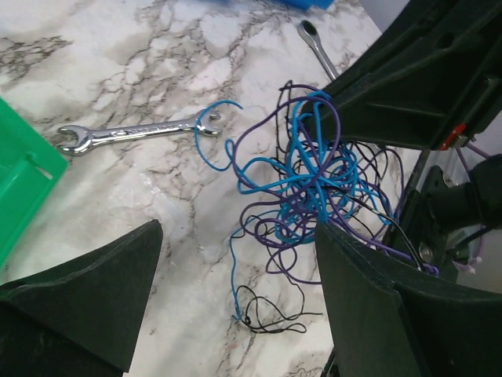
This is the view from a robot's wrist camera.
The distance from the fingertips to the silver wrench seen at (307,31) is 41.4 cm.
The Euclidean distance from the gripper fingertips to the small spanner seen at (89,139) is 16.6 cm.
